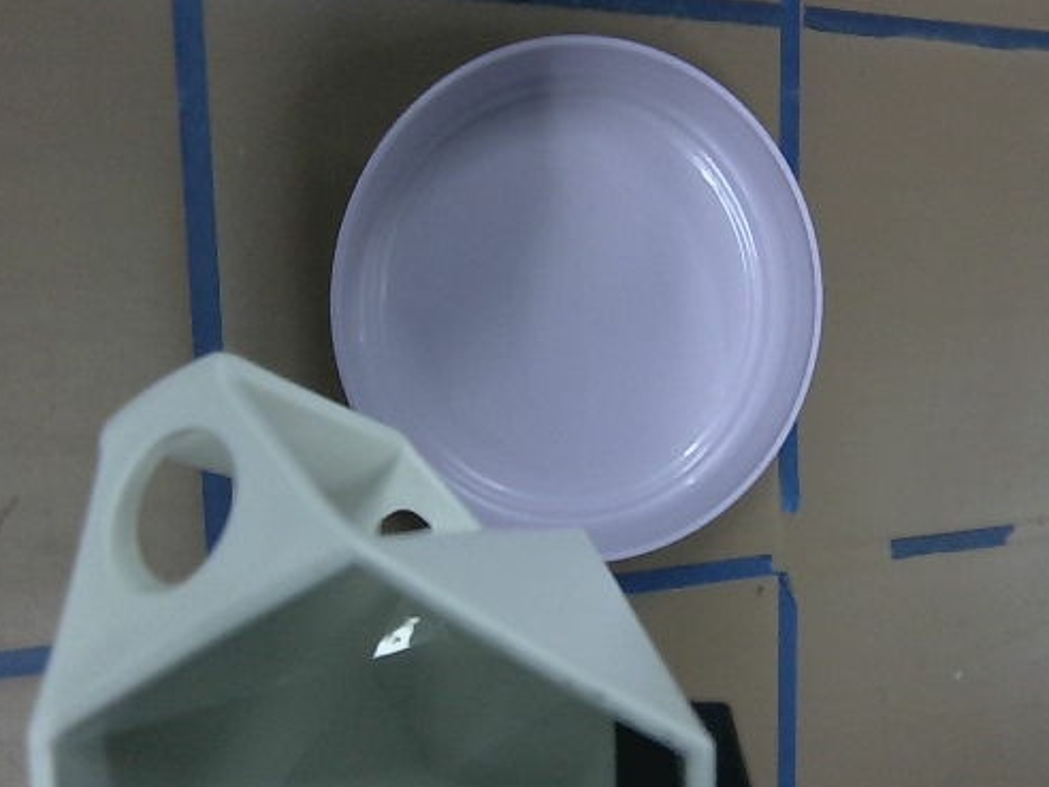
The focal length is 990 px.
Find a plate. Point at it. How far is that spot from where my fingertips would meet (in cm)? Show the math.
Where the fingertips would meet: at (683, 750), depth ≈ 16.0 cm
Plate: at (581, 286), depth ≈ 39.6 cm
Ahead = object depth − fingertip depth = 39.6 − 16.0 = 23.6 cm
Right of the fingertips ≈ -2.4 cm
Down from the fingertips ≈ -10.0 cm
Distance = √(ahead² + right² + down²) = √(23.6² + (-2.4)² + (-10.0)²) = 25.7 cm
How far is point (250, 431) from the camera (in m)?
0.17
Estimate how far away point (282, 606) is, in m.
0.15
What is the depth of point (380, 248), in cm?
35.9
